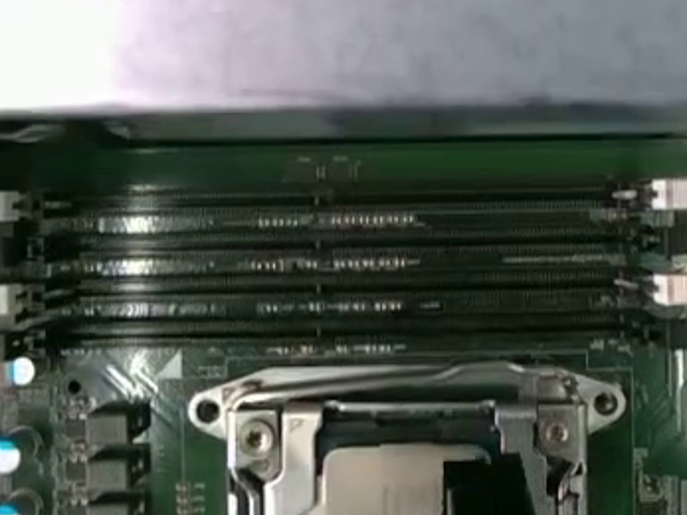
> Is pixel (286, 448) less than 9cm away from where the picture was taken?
nope
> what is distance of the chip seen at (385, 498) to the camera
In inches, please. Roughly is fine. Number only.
7
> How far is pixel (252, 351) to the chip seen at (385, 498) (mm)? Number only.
45
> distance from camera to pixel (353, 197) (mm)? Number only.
185
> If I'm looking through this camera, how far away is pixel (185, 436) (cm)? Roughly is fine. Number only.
20
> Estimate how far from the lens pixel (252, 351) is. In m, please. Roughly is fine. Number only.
0.19
